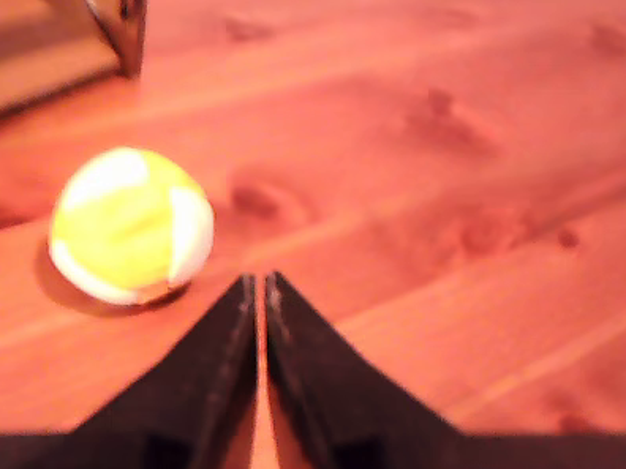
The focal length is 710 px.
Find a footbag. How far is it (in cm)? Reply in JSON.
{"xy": [131, 225], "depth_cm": 25.4}
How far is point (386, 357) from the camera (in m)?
0.275
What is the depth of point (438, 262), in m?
0.317
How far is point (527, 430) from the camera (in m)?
0.261
